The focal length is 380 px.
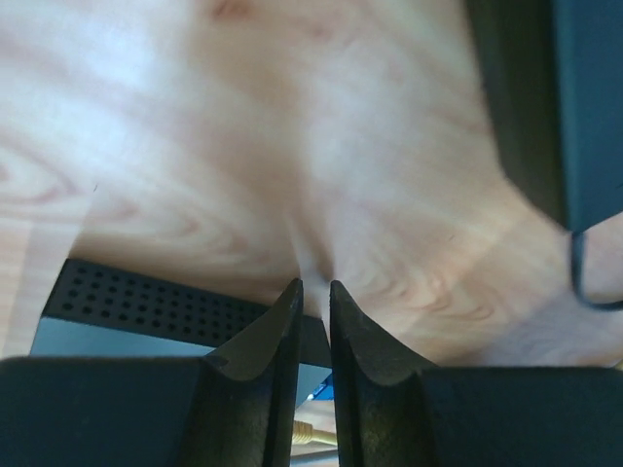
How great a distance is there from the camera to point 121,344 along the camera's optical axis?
117 millimetres

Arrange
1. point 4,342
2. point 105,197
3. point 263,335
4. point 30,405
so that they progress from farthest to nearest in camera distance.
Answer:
point 4,342, point 105,197, point 263,335, point 30,405

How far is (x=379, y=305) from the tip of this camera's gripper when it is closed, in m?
0.04

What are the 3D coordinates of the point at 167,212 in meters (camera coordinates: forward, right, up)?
(0.118, -0.047, 0.007)

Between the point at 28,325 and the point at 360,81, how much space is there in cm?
14.2

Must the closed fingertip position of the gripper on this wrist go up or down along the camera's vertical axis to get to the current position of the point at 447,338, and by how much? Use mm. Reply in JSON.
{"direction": "down", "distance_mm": 32}

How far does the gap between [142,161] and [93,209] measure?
23 mm

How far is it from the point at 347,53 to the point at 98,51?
6.0 centimetres

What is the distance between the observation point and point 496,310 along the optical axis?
0.618ft

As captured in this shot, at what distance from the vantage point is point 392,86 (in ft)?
0.35

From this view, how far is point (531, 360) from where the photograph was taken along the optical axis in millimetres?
231

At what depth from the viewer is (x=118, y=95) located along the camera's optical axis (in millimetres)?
94

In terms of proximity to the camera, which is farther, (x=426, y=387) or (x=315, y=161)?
(x=315, y=161)

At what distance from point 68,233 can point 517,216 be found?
0.16 metres

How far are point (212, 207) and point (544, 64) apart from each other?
95mm

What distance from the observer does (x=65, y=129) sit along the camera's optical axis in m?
0.10

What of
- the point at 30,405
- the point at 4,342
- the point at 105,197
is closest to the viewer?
the point at 30,405

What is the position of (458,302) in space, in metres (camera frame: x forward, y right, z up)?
(0.177, 0.066, -0.031)

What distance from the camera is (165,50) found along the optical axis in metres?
0.09

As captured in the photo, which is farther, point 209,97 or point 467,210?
point 467,210

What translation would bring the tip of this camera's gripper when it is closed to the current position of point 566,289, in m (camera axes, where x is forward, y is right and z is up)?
(0.039, 0.125, -0.006)

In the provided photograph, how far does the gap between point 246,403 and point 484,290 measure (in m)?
0.16

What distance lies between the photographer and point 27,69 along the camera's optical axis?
0.09 meters

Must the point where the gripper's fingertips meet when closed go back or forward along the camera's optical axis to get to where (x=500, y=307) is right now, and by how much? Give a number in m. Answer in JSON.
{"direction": "forward", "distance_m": 0.038}

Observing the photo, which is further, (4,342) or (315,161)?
(4,342)

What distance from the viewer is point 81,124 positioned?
0.10 m

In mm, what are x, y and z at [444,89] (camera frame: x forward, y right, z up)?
(110, 37, 43)
